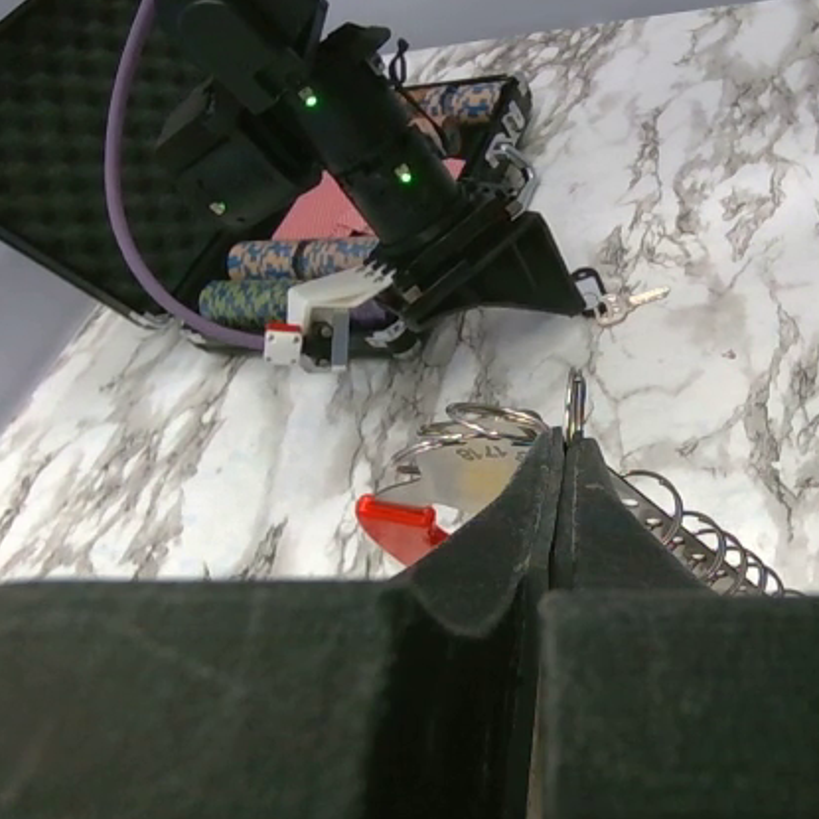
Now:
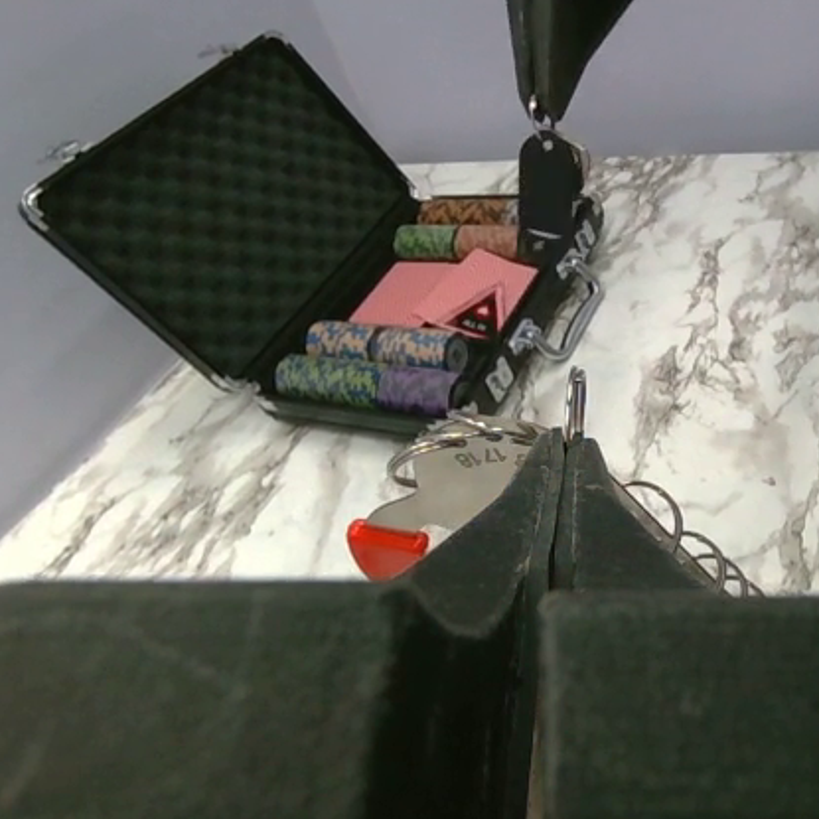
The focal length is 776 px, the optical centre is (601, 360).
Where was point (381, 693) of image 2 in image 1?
on the gripper
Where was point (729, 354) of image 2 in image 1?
[676, 227]
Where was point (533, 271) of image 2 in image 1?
[461, 163]
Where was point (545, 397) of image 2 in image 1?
hidden
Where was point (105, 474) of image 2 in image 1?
[36, 431]
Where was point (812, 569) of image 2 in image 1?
[779, 439]
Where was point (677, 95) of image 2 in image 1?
out of view
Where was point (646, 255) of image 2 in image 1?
[580, 133]
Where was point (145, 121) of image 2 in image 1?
out of view
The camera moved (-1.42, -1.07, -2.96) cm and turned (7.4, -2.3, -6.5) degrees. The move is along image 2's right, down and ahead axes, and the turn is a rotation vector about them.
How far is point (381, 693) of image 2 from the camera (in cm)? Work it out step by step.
Match in image 1: it moves with the camera, so can't triangulate
Depth ≈ 3.7 cm
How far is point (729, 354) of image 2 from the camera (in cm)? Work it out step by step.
Match in image 1: (676, 227)
Lens distortion: small
Corrected for the turn = (676, 227) rotated by (-7.4, 2.3, 6.5) degrees = (715, 339)
Disparity in y = 339 - 354 = -15 px
Pixels from centre = 339 - 360 = -21 px
Depth = (focal length · move down - pixels from centre · move ahead) / disparity = (776 · (-1.07) - (-21) · (-2.96)) / (-15) = (-830.32 - 62.16) / (-15) = -892.48 / (-15) = 59.5 cm
